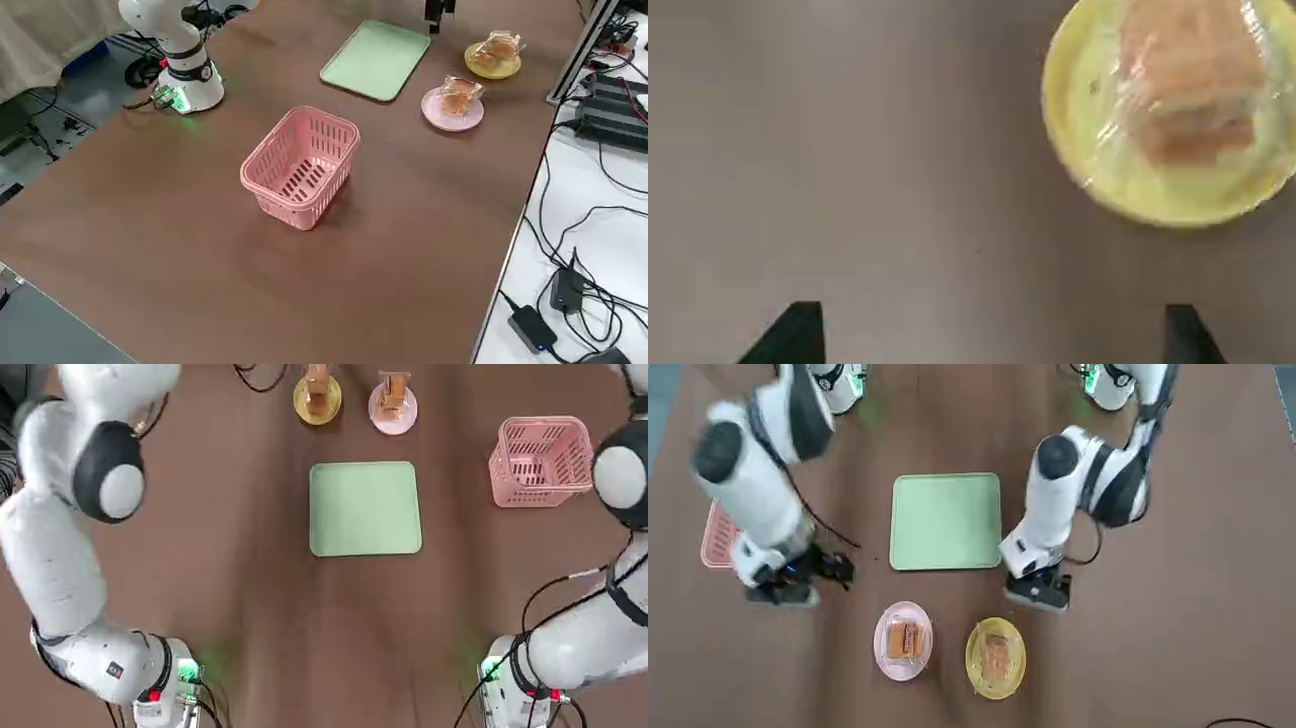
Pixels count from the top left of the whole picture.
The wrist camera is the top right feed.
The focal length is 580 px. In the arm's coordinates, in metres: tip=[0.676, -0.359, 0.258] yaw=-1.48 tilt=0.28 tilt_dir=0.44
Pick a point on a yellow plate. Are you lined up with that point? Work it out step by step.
Yellow plate: pixel (1086, 154)
Where the gripper would land: (1060, 246)
Error right in the picture ≈ 0.020 m
Error up in the picture ≈ 0.063 m
Picture right, in the arm's axes = (cos(yaw), sin(yaw)) = (cos(-1.48), sin(-1.48)) = (0.091, -0.996)
Picture up, in the arm's axes = (-sin(yaw), cos(yaw)) = (0.996, 0.091)
Move = error right × picture right + error up × picture up = 0.020 × (0.091, -0.996) + 0.063 × (0.996, 0.091) = (0.065, -0.014) m
Target = tip + move = (0.676, -0.359) + (0.065, -0.014) = (0.741, -0.373) m
Distance to move = √(0.065² + (-0.014)²) = 0.066 m
Lined up (within 0.02 m)? 0.066 ≥ 0.02, so no
